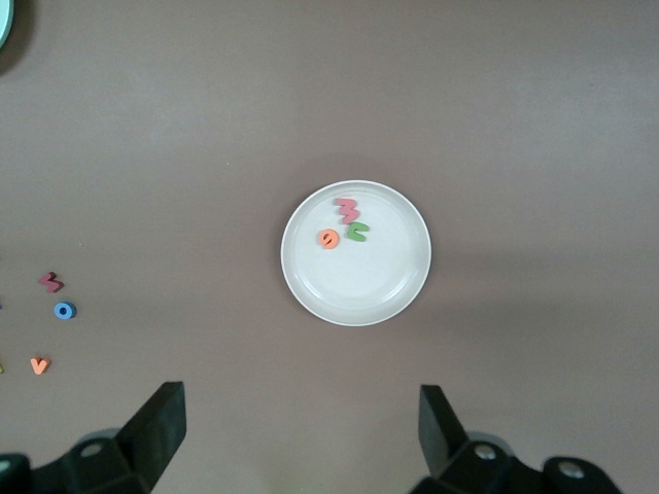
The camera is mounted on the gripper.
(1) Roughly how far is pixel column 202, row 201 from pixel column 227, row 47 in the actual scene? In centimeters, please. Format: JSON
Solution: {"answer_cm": 19.8}
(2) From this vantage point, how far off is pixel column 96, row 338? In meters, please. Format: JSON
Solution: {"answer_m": 0.580}
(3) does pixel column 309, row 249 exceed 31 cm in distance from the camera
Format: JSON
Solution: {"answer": true}
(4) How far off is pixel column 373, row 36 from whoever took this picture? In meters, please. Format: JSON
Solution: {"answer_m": 0.497}
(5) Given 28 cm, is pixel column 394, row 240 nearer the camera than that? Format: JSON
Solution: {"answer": false}
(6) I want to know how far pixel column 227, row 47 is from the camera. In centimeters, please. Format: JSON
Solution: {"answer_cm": 50.0}
